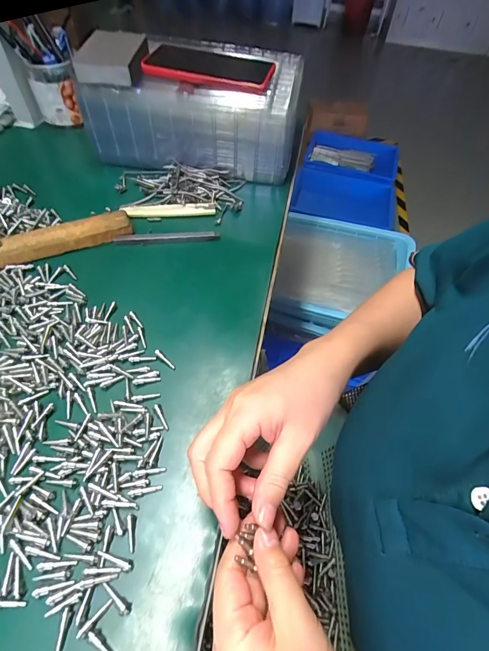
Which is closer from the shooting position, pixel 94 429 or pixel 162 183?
pixel 94 429

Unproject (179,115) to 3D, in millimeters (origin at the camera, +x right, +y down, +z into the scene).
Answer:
(-79, -255, 436)

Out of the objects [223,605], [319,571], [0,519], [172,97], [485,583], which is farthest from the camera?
[172,97]

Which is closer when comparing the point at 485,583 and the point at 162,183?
the point at 485,583

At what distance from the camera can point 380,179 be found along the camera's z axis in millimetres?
1422

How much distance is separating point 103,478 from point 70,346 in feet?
0.42

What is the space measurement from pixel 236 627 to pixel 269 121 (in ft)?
1.55

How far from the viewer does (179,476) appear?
0.28 m

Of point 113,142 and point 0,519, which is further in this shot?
point 113,142

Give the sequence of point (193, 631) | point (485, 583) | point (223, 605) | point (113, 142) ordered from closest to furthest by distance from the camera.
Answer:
point (485, 583) < point (223, 605) < point (193, 631) < point (113, 142)

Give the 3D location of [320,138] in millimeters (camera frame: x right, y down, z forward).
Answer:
(334, -828, 1591)

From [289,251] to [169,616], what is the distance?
0.69 metres

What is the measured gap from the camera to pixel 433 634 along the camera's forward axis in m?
0.16

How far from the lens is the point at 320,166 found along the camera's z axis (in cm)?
149.9

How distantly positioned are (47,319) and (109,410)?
120 millimetres

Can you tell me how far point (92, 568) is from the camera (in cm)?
23.9

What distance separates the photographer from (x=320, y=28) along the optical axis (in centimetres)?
201.1

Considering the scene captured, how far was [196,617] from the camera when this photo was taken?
227 millimetres

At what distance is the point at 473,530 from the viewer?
16.1 cm

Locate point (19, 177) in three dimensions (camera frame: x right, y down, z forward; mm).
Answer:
(-385, -254, 616)

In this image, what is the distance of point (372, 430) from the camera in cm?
22.5

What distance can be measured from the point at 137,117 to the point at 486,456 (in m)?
0.49

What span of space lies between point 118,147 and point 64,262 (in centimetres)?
18.6
